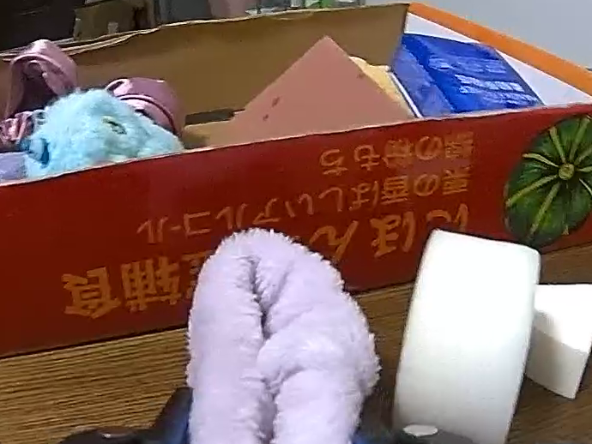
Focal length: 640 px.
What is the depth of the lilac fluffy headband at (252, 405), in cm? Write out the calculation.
Actual size ≈ 3.5 cm
Endpoints: (190, 406), (364, 405)
Size in pixels = √((364 − 190)² + (406 − 405)²) = 174 px
Distance = focal length × actual size / size in pixels = 640 × 3.5 / 174 = 12.9 cm
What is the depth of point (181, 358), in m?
0.222
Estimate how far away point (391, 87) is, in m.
0.286
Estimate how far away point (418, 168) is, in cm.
22.5
